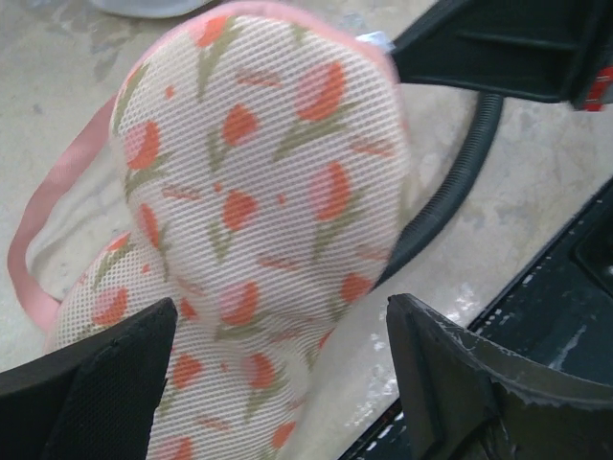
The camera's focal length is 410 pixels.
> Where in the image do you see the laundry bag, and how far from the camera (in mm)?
261,182, 211 millimeters
